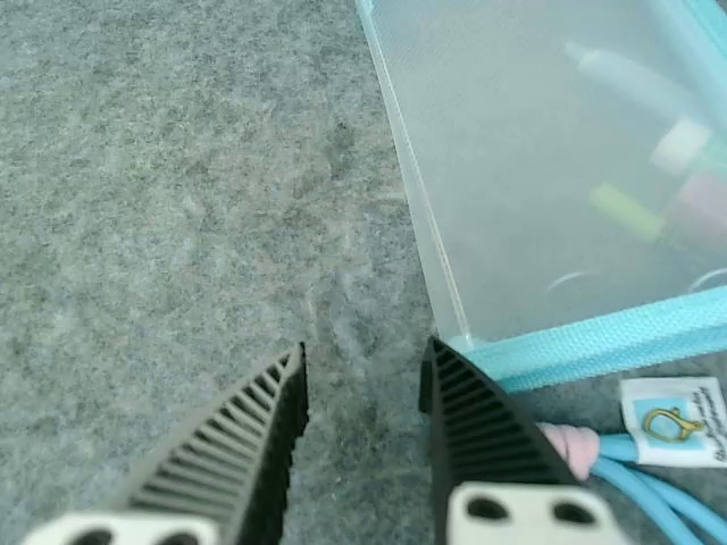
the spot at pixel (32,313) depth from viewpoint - 7 in.
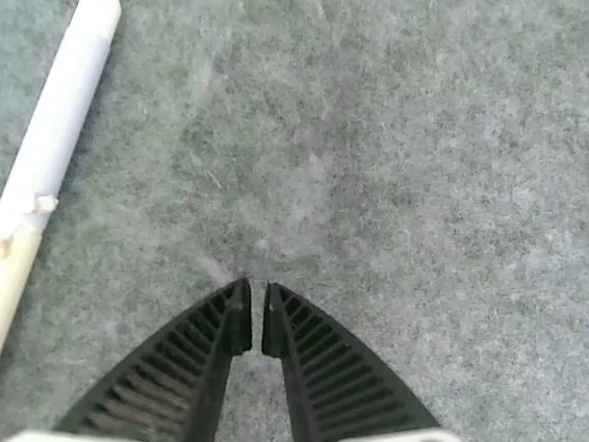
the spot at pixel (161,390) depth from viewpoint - 3 in.
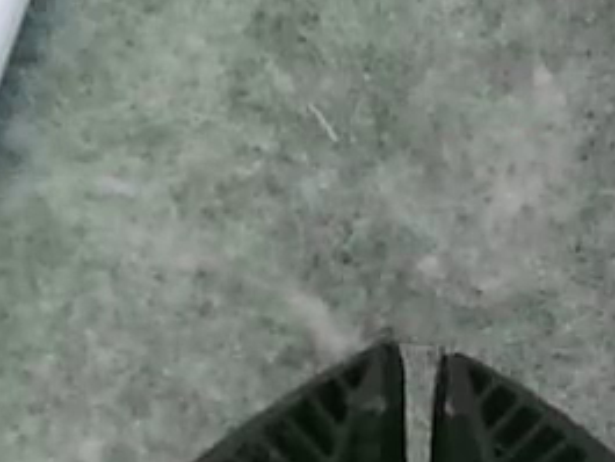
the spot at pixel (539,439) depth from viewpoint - 4 in.
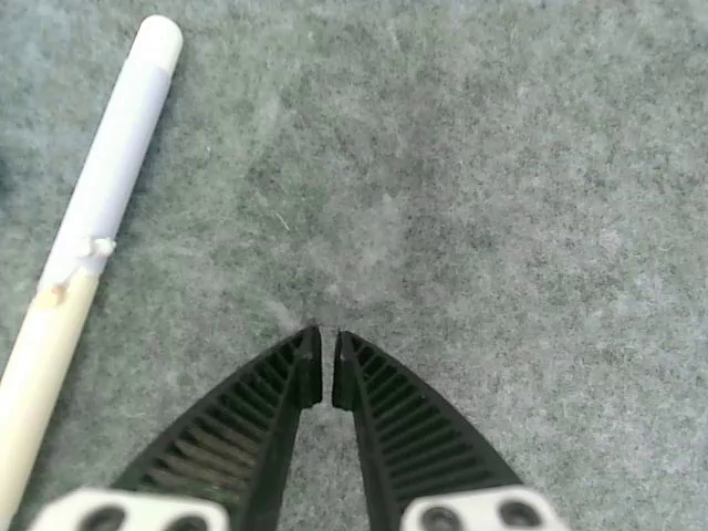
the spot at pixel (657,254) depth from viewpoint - 7 in.
